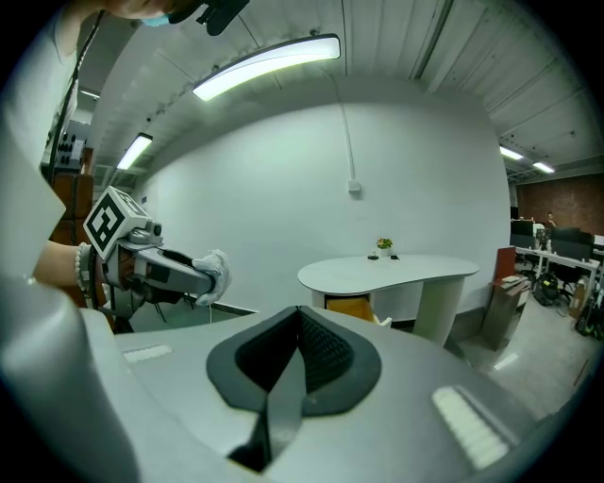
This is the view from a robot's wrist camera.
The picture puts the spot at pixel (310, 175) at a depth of 1168 mm.
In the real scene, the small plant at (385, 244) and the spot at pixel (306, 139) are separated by 1130 mm, point to point.
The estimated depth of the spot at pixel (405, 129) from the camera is 904 mm.
